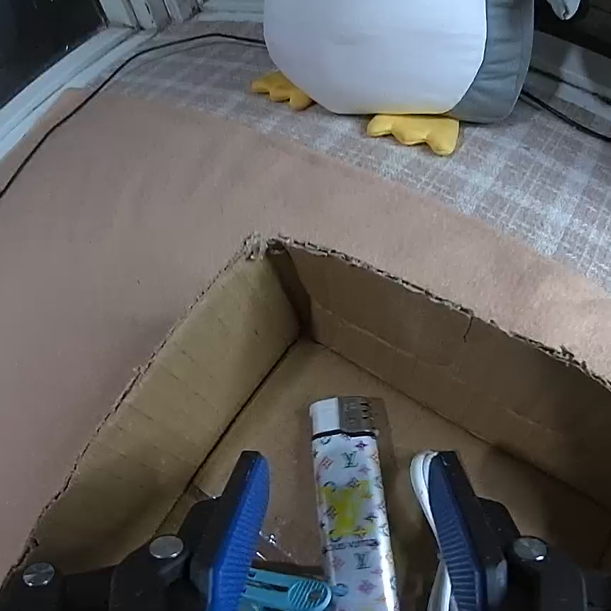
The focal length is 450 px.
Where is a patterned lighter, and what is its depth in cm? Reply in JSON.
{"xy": [346, 467], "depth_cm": 15.2}
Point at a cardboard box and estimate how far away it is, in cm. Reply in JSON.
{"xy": [294, 324], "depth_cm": 18.6}
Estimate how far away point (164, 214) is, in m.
0.247
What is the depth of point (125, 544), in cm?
15.1
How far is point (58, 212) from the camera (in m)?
0.269
